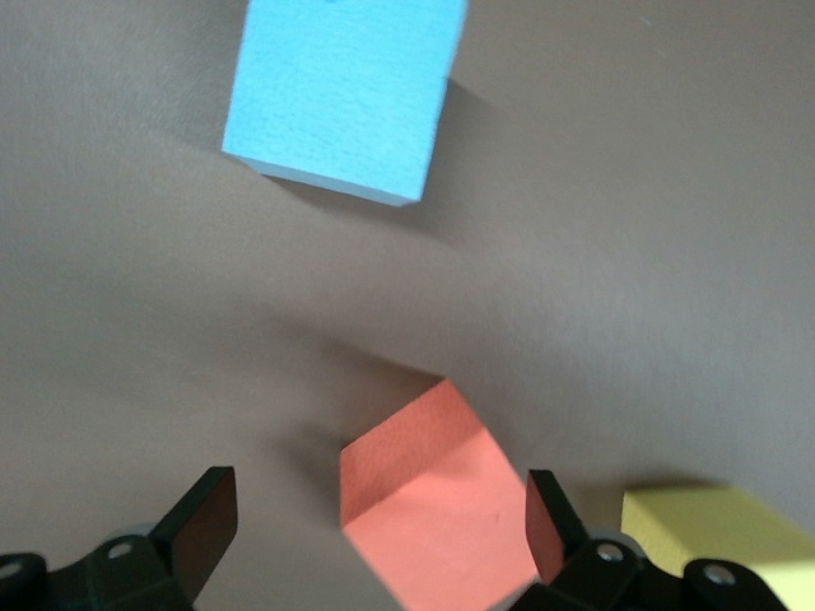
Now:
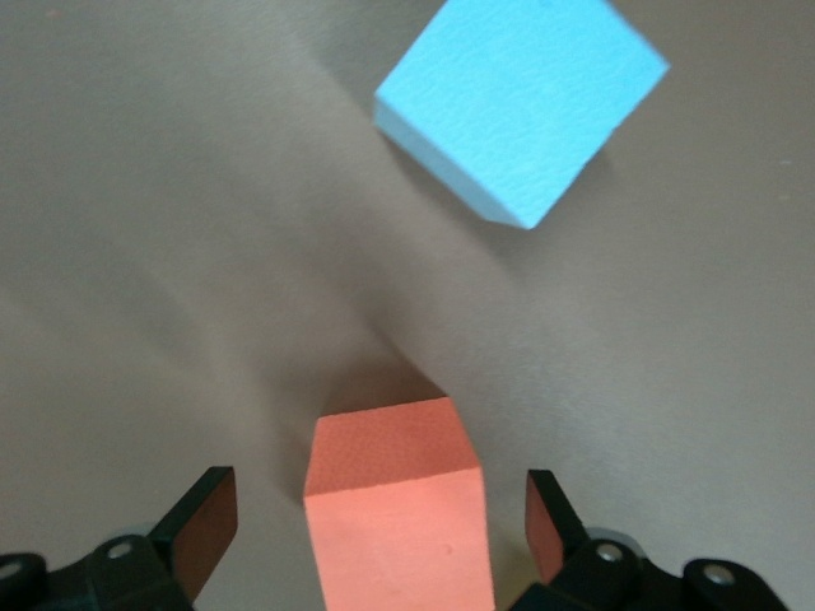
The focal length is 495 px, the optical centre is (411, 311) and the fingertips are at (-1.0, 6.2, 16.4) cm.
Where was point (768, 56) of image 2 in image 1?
out of view
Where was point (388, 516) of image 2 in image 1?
[426, 511]
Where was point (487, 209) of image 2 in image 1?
[385, 198]
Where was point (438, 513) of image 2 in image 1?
[470, 488]
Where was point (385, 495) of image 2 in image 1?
[414, 495]
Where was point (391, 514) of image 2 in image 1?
[428, 508]
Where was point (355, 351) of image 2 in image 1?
[344, 377]
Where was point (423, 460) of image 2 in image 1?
[435, 446]
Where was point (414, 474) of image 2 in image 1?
[430, 463]
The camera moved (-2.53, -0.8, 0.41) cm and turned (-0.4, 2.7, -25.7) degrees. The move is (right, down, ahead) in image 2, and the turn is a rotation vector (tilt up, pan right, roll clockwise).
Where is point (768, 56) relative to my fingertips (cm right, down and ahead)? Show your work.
Same point in image 1: out of view, so can't triangulate
Depth ≈ 19.9 cm
Right of the camera ≈ 14.5 cm
Down from the camera ≈ -10.3 cm
From the fingertips = (right, down, depth) - fingertips = (14.5, -10.3, 19.9) - (-1.0, 6.2, 16.4) = (15.5, -16.5, 3.5) cm
Would closing now pinch that exact spot? no
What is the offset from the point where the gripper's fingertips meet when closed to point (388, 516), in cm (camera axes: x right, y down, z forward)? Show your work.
Same point in image 1: (426, 511)
Lens distortion: small
With the camera's turn undone = (426, 511) rotated by (0.4, -2.7, 25.7) degrees = (316, 489)
Disparity in x = 316 - 388 = -72 px
Pixels from centre = 316 - 411 = -95 px
Depth = (focal length × move right - pixels from centre × move ahead) / disparity = (495 × (-2.53) - (-95) × 0.41) / (-72) = (-1252.35 - (-38.95)) / (-72) = -1213.4 / (-72) = 16.9 cm
Right of the camera = (x - centre x) × depth / focal length = (388 - 411) × 16.9 / 495 = -0.8 cm
Down from the camera = (y - centre y) × depth / focal length = (516 - 311) × 16.9 / 495 = 7.0 cm
From the fingertips = (right, down, depth) - fingertips = (-0.8, 7.0, 16.9) - (-1.0, 6.2, 16.4) = (0.2, 0.8, 0.5) cm
Would closing now pinch that exact spot? yes
